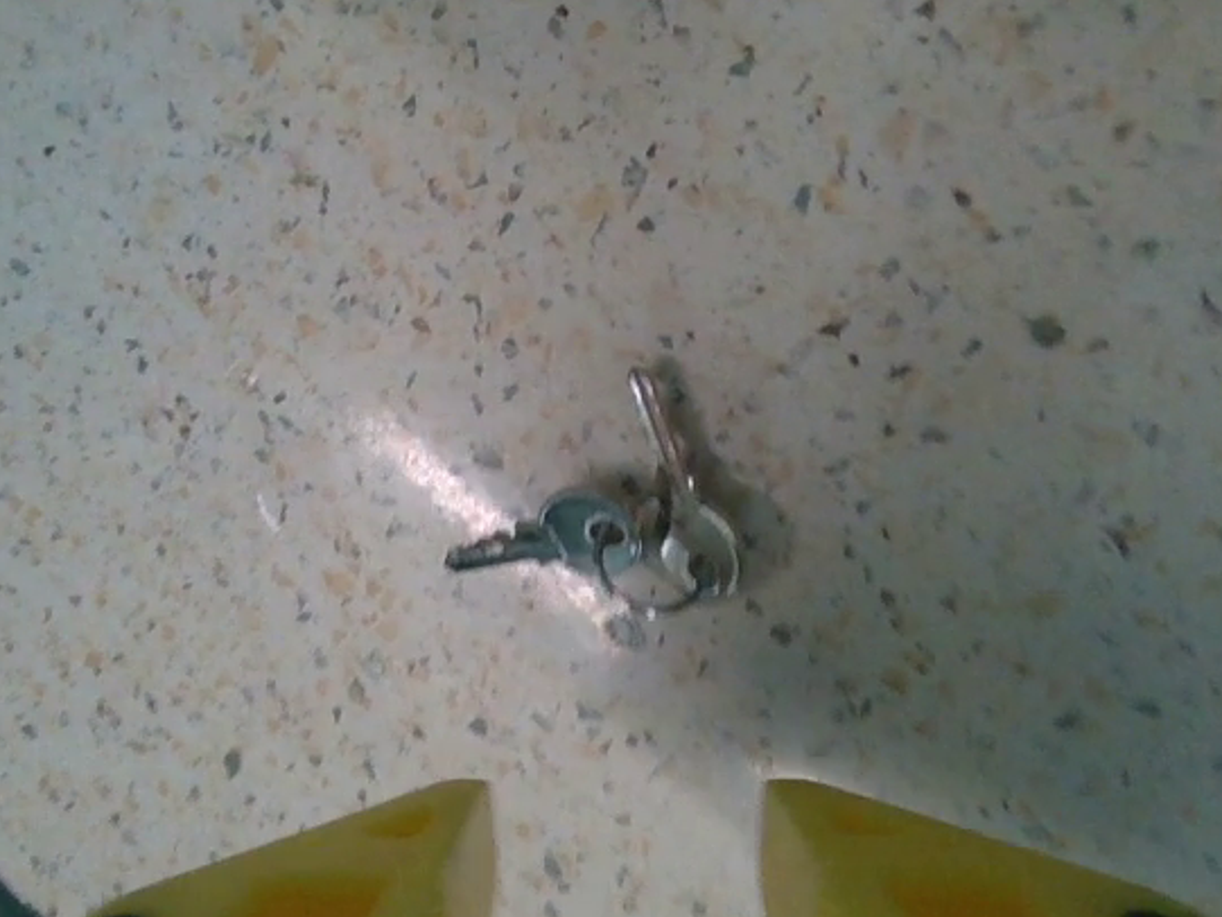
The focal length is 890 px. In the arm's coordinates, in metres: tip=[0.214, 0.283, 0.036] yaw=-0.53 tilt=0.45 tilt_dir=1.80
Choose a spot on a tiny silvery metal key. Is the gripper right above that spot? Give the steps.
Tiny silvery metal key: pixel (588, 531)
Where the gripper would land: (690, 725)
Gap right in the image ≈ -0.012 m
Gap up in the image ≈ 0.027 m
Image right, in the arm's axes = (cos(yaw), sin(yaw)) = (cos(-0.53), sin(-0.53)) = (0.863, -0.506)
Image up, in the arm's axes = (-sin(yaw), cos(yaw)) = (0.506, 0.863)
Move = gap right × image right + gap up × image up = -0.012 × (0.863, -0.506) + 0.027 × (0.506, 0.863) = (0.003, 0.029) m
New position = tip + move = (0.214, 0.283) + (0.003, 0.029) = (0.217, 0.312) m
Length of the move = √(0.003² + 0.029²) = 0.029 m
Lined up (within 0.02 m)? 0.029 ≥ 0.02, so no
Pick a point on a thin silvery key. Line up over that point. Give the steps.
Thin silvery key: pixel (696, 547)
Where the gripper would land: (690, 725)
Gap right in the image ≈ 0.001 m
Gap up in the image ≈ 0.025 m
Image right, in the arm's axes = (cos(yaw), sin(yaw)) = (cos(-0.53), sin(-0.53)) = (0.863, -0.506)
Image up, in the arm's axes = (-sin(yaw), cos(yaw)) = (0.506, 0.863)
Move = gap right × image right + gap up × image up = 0.001 × (0.863, -0.506) + 0.025 × (0.506, 0.863) = (0.014, 0.021) m
New position = tip + move = (0.214, 0.283) + (0.014, 0.021) = (0.228, 0.304) m
Length of the move = √(0.014² + 0.021²) = 0.025 m
Lined up already (within 0.02 m)? 0.025 ≥ 0.02, so no
